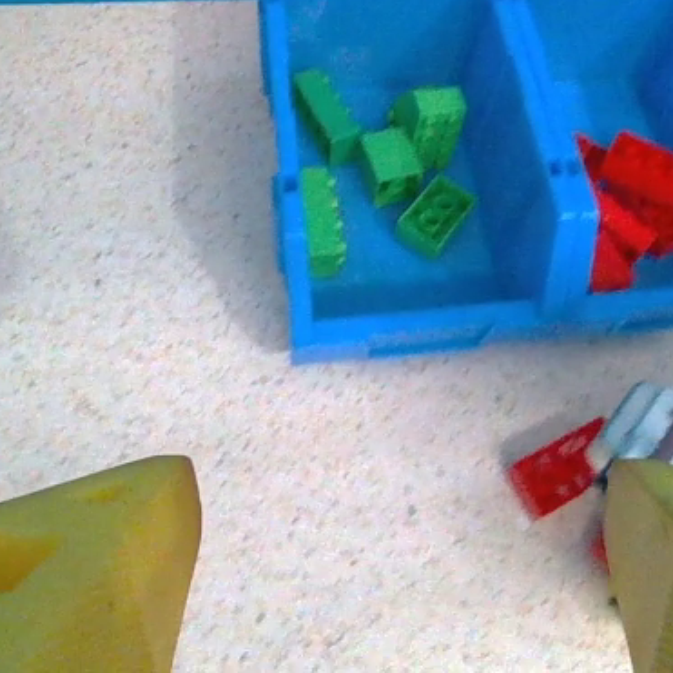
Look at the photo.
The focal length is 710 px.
**If the green lego at (x=445, y=205) tows the long green brick at (x=336, y=129) behind it, which way is the pair heading in the image, left or right?**
right

**If someone meant to list the long green brick at (x=336, y=129) and the green lego at (x=445, y=205) from right to left but mistakenly went left to right, which would they name first, the green lego at (x=445, y=205) or the long green brick at (x=336, y=129)?**
the long green brick

